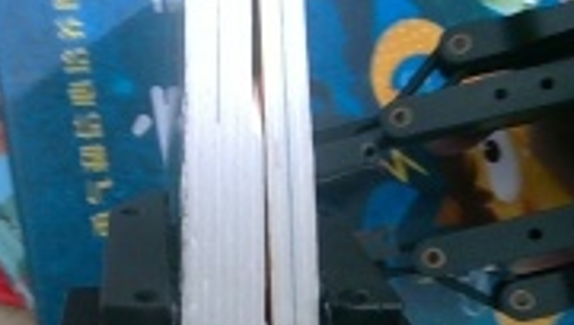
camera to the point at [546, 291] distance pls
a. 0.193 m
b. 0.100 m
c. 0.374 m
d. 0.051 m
a. 0.193 m
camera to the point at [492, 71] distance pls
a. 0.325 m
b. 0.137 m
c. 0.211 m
c. 0.211 m
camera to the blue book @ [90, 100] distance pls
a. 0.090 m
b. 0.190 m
b. 0.190 m
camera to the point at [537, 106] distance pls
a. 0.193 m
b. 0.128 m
a. 0.193 m
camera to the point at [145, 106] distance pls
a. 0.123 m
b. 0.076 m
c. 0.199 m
c. 0.199 m
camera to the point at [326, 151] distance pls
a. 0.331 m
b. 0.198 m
b. 0.198 m
